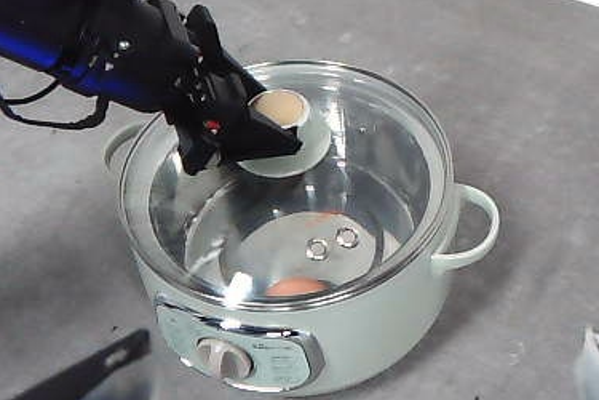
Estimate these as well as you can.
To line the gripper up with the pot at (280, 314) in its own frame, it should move 0.054 m to the left and 0.150 m down.
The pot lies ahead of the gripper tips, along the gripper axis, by 0.277 m.
